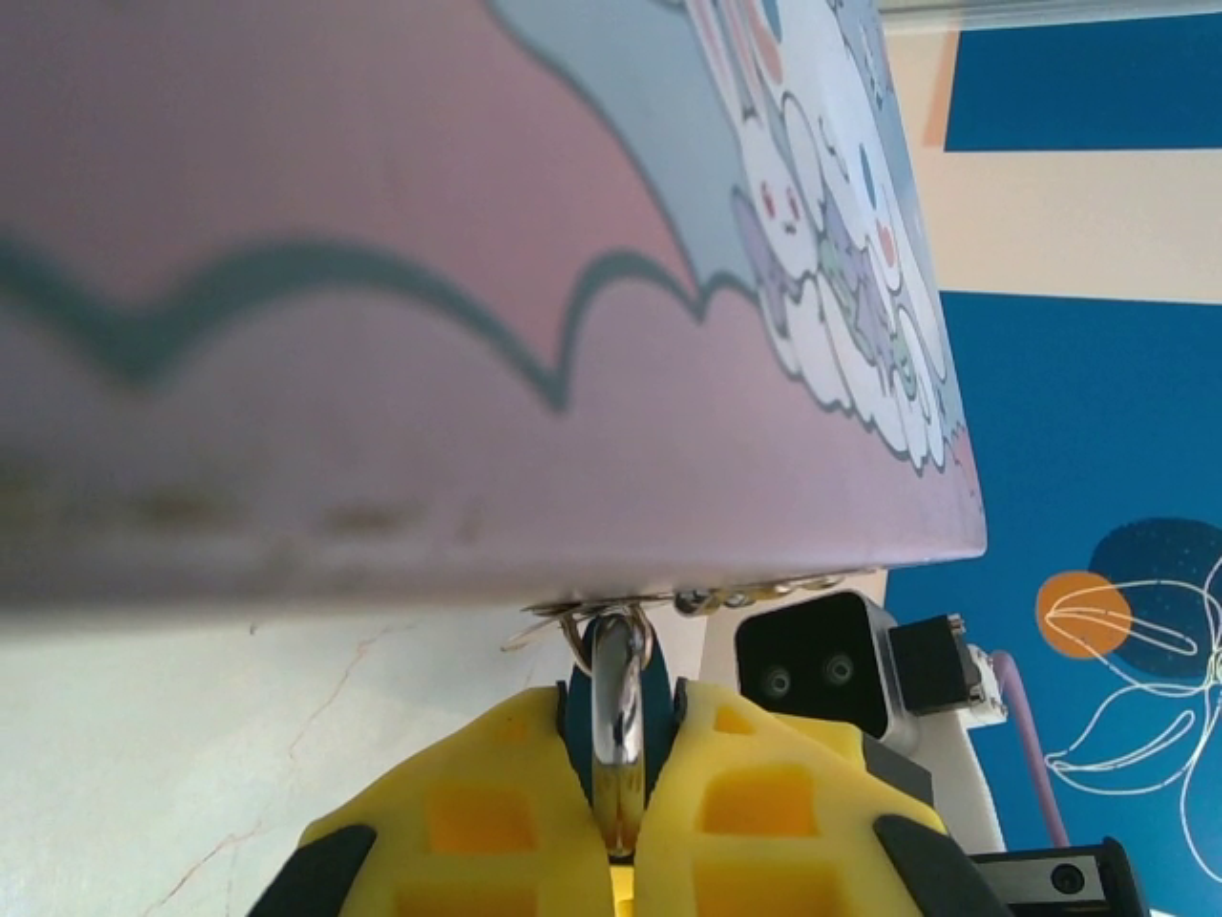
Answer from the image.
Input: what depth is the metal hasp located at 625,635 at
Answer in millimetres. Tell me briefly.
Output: The metal hasp located at 625,635 sits 78 mm from the camera.
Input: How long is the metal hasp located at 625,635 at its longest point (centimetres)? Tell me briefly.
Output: The longest side of the metal hasp located at 625,635 is approximately 2 cm.
